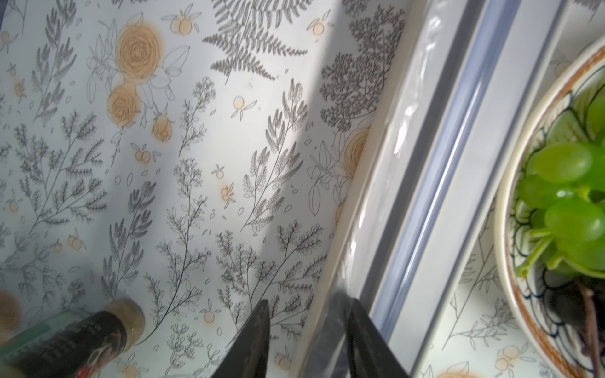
| the spot at pixel [289, 74] depth from viewpoint | 0.150 metres |
| the spot at pixel [329, 28] z distance from camera | 0.145 metres |
| farther one between the spot at pixel [345, 45] and the spot at pixel [246, 274] | the spot at pixel [246, 274] |
| the spot at pixel [512, 242] range from camera | 0.121 metres |
| the spot at pixel [243, 108] depth | 0.157 metres |
| depth to the spot at pixel [531, 263] | 0.113 metres |
| Euclidean the spot at pixel [531, 263]–the spot at pixel [243, 108] | 0.195 metres |
| the spot at pixel [512, 242] to the spot at pixel [246, 274] straight line | 0.172 metres |
